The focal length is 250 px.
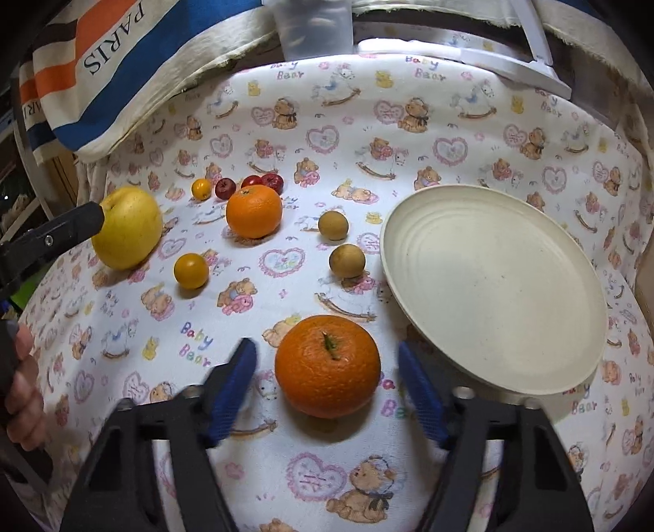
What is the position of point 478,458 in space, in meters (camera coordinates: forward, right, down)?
(0.044, 0.040, 0.048)

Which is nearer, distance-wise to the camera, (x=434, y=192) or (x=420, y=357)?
(x=420, y=357)

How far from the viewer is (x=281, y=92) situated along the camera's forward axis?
202 mm

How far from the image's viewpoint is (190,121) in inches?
9.50

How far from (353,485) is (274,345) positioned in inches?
3.66

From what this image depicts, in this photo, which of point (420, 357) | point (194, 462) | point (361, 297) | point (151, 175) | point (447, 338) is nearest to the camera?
point (194, 462)

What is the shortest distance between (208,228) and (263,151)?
11.0 centimetres

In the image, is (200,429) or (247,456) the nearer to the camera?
(200,429)

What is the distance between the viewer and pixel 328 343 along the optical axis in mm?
102

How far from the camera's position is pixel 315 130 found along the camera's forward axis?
232 mm

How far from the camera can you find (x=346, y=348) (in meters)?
0.102

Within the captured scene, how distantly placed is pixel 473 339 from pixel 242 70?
330 mm

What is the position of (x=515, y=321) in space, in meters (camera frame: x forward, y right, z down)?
(0.131, 0.125, 0.030)

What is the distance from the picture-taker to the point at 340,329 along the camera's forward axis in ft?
0.360

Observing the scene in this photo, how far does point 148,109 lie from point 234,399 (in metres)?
0.321

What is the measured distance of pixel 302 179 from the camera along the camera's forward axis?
269 millimetres

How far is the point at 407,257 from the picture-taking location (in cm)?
17.1
